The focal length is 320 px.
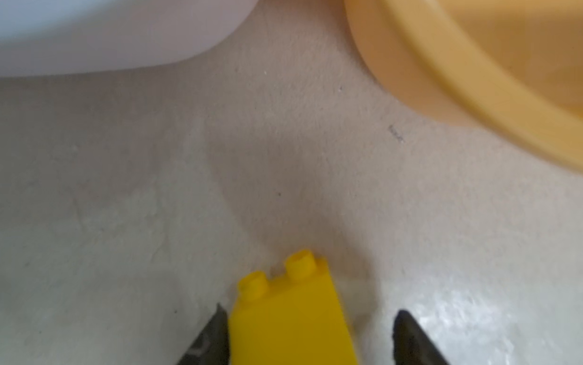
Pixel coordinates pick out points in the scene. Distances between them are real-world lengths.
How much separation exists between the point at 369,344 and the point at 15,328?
0.118 meters

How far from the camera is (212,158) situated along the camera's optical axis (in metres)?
0.108

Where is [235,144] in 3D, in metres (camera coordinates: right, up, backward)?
(-0.018, 0.012, -0.107)

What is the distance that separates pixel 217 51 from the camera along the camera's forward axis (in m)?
0.103

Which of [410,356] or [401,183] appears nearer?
[410,356]

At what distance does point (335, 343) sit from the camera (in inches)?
3.30

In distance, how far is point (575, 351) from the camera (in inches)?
4.29

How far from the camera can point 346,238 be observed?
0.108m

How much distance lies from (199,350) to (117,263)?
0.157 feet

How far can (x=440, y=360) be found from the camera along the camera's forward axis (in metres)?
0.075

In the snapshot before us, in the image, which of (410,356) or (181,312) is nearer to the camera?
(410,356)

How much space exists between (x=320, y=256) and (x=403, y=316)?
30 mm

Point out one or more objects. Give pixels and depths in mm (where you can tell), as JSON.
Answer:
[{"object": "table", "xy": [22, 262], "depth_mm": 115}, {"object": "white tub", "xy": [121, 16]}, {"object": "yellow brick", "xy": [297, 350], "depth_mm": 85}, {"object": "yellow tub", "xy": [440, 65], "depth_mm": 38}]

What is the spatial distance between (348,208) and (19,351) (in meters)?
0.118

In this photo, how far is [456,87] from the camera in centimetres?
3.9

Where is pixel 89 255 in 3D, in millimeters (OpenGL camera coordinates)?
(-67, -22, -113)

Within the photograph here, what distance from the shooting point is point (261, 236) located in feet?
0.360
